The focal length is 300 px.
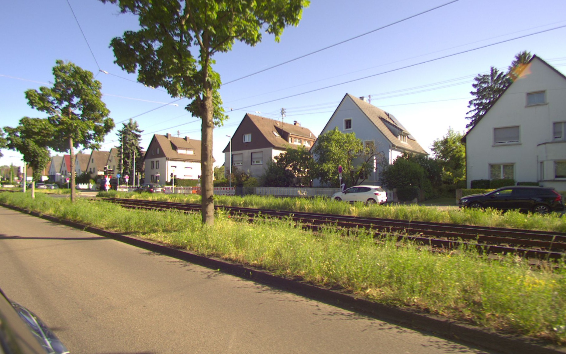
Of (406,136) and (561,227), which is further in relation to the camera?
(406,136)

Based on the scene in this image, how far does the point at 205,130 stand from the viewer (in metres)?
7.91

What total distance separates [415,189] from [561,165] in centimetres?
983

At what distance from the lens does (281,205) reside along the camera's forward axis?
679 inches

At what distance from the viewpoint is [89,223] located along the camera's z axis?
9.93 meters

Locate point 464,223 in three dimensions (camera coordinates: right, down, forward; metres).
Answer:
(6.48, 1.60, 10.89)

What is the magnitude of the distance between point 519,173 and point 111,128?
93.0 ft

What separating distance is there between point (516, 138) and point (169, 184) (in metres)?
52.2

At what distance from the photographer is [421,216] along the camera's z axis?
12143 millimetres

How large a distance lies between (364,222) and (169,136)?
2298 inches

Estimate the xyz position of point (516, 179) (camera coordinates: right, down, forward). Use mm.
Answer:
(18100, 219, 23754)

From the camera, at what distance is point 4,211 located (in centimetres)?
1732

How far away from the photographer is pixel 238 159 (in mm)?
44994

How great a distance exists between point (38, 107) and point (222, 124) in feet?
36.5

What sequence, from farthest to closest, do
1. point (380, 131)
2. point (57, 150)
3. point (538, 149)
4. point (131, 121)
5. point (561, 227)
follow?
point (131, 121), point (380, 131), point (538, 149), point (57, 150), point (561, 227)

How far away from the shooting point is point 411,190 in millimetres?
22957

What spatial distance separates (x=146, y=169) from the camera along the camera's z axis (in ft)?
208

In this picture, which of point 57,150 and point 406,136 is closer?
point 57,150

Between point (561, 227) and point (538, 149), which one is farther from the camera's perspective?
point (538, 149)

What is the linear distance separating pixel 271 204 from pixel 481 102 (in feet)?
183

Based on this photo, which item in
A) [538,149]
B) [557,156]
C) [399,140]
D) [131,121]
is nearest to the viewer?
[557,156]

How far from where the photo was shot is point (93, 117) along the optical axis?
15168mm

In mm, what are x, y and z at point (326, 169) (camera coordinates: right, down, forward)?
(3898, -617, 26896)
